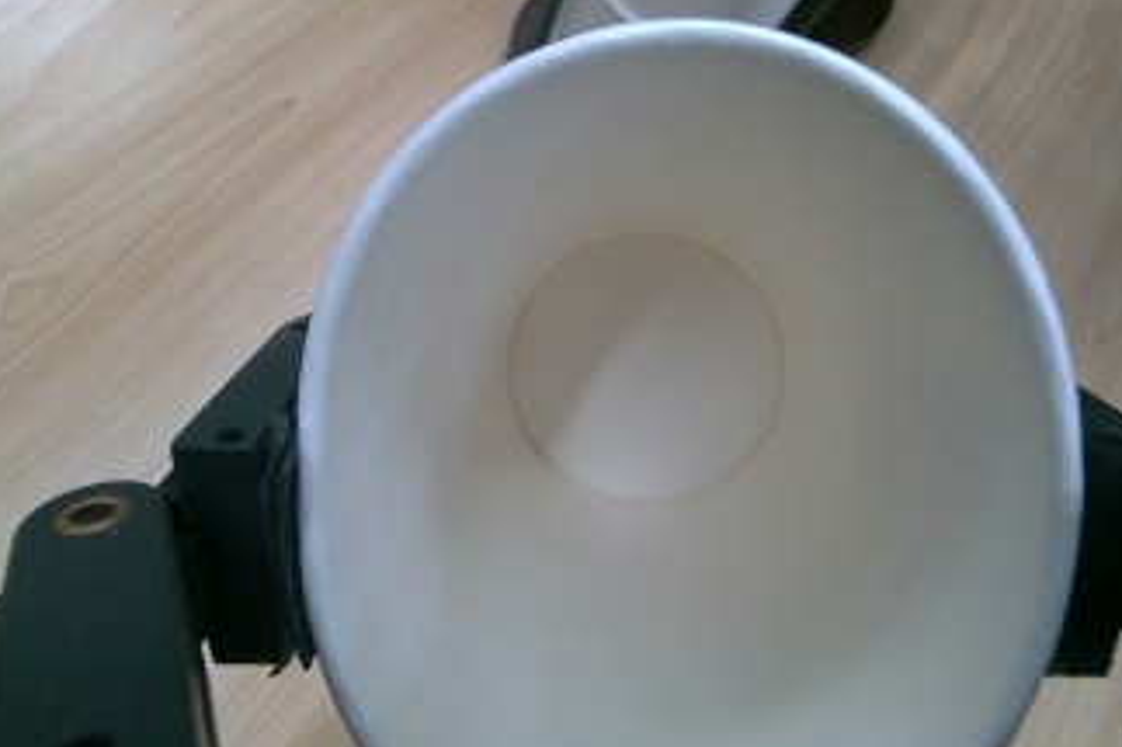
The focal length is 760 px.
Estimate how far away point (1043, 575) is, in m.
0.070
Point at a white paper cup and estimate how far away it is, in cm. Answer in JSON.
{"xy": [689, 401], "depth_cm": 13.8}
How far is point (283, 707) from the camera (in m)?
0.189
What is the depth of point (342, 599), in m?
0.073
